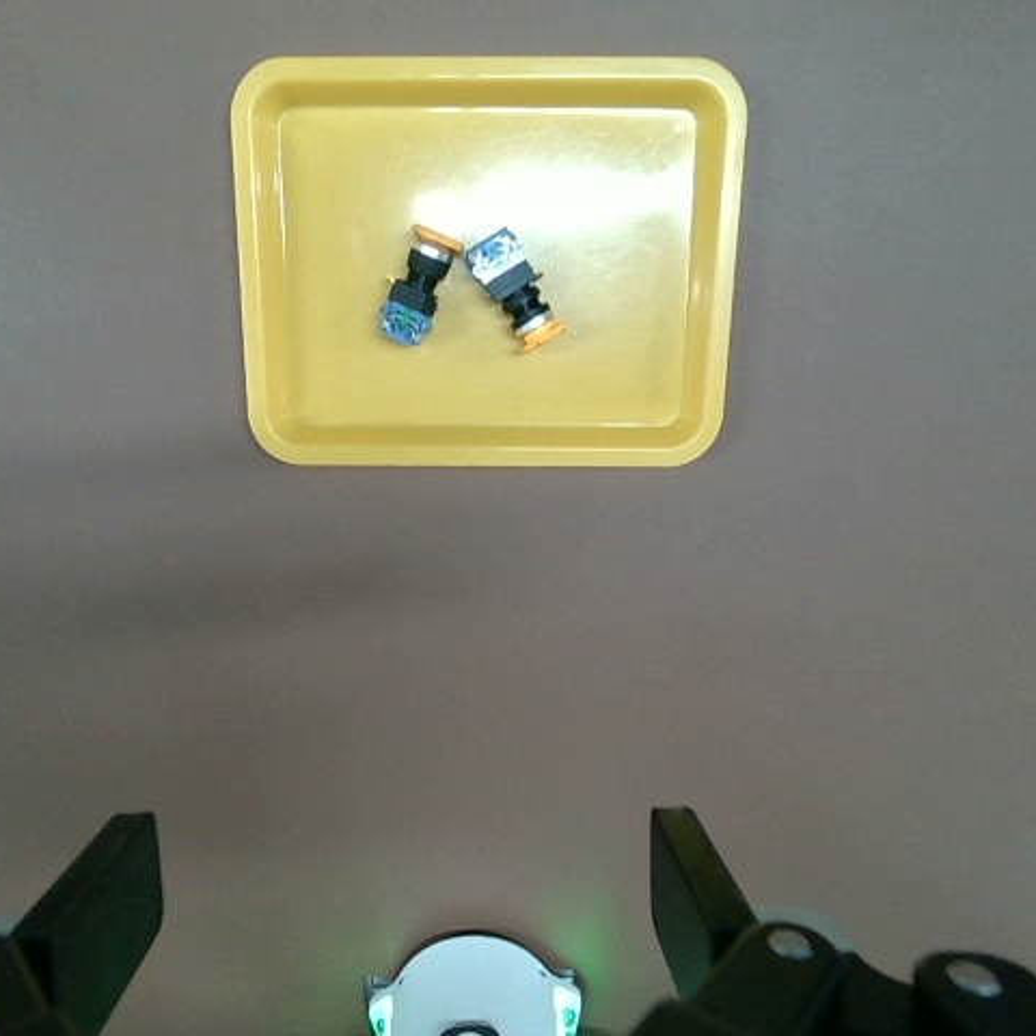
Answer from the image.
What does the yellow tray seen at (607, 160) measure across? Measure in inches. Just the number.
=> 13.0
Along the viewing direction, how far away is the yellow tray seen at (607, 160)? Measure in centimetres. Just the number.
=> 56.5
